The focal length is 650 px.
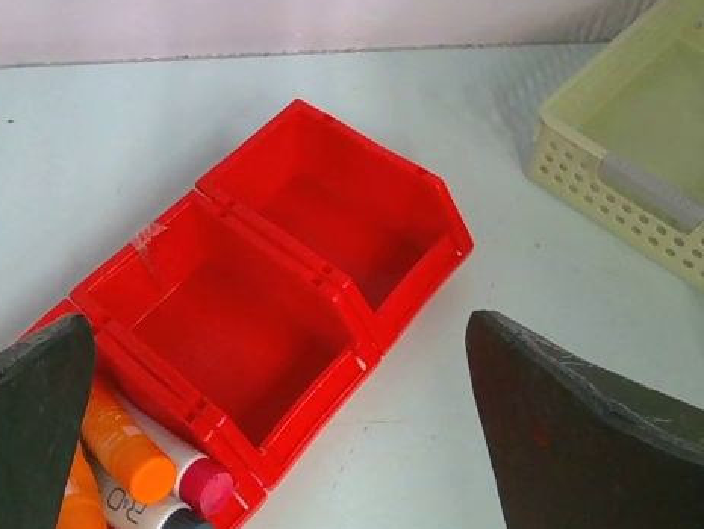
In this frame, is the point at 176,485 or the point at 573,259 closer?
the point at 176,485

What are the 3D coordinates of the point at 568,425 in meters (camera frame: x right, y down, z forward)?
(0.031, 0.023, 0.100)

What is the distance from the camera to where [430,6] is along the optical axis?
0.661 m

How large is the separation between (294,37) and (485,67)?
0.199 meters

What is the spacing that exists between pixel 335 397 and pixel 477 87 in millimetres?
371

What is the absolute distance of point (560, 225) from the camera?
1.883 ft

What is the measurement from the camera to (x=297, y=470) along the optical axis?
0.449m

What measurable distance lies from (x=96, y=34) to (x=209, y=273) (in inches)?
12.25

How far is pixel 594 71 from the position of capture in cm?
56.7

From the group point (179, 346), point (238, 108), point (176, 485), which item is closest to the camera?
point (176, 485)

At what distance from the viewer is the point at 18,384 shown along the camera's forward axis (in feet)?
0.340

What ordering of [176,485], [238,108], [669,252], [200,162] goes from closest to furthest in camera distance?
[176,485]
[669,252]
[200,162]
[238,108]

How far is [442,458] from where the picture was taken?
1.510 ft

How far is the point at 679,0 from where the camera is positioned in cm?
63.6

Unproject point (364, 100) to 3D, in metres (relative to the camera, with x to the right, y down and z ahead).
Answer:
(0.010, -0.162, 0.645)

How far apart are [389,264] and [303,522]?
0.210 meters

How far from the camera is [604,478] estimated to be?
8.9 cm

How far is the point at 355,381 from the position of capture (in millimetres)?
452

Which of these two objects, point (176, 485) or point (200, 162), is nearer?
point (176, 485)

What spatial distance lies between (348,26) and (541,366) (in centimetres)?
61.9

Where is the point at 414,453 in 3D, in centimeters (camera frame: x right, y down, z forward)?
(4.1, 13.1, 46.1)

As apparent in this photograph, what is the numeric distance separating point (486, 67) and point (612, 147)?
0.493 feet
